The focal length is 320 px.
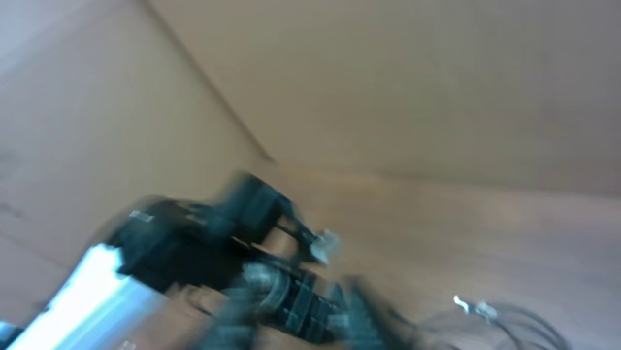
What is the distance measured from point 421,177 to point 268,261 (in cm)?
54.1

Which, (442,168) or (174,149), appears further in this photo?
(174,149)

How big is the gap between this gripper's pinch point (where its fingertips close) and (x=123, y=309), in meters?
0.243

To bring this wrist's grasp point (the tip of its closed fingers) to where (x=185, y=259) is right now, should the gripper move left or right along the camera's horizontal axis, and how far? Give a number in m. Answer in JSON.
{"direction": "left", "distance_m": 0.107}

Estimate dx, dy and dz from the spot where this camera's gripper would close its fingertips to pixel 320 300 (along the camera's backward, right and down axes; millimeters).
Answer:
(-246, 14, 103)

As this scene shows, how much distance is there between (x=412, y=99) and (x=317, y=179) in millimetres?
474

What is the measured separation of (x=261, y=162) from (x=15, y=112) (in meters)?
0.691

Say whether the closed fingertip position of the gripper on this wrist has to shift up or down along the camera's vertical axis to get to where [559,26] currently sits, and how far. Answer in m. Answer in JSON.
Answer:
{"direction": "up", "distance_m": 0.220}

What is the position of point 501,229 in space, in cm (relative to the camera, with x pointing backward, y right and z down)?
(-61.4, 38.0, 11.0)

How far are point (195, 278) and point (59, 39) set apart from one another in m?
0.784

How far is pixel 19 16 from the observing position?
2.266 ft

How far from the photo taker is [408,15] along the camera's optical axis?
0.484 meters

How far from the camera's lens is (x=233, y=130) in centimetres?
109.1

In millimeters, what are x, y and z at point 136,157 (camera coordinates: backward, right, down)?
(-882, -483, -47)

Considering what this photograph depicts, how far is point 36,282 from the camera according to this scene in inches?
29.25

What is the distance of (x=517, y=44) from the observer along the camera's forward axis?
0.434m

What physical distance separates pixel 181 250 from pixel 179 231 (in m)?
0.016

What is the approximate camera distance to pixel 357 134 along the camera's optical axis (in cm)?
77.1

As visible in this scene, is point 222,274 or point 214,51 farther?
point 214,51

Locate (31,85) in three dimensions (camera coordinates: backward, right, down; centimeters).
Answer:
(-71.0, -62.9, -20.1)

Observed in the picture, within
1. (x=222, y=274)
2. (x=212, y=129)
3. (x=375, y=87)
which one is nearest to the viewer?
(x=222, y=274)

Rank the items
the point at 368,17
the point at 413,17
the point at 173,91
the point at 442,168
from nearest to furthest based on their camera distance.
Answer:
1. the point at 413,17
2. the point at 368,17
3. the point at 442,168
4. the point at 173,91

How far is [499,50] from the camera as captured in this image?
1.486 ft

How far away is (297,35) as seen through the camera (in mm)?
638

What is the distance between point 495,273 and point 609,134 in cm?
28.2

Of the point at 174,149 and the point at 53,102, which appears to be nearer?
the point at 53,102

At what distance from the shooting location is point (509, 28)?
1.393ft
